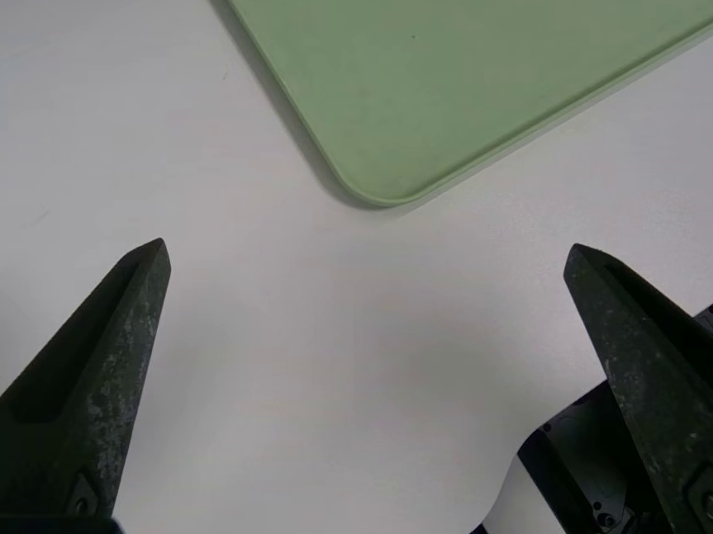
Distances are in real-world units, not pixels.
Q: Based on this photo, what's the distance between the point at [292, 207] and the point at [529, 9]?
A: 0.195 m
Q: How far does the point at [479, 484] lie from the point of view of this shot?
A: 0.286 m
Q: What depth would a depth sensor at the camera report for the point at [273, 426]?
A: 0.272 m
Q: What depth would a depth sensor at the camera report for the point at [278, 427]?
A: 0.273 m
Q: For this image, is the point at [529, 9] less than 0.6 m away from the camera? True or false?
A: true
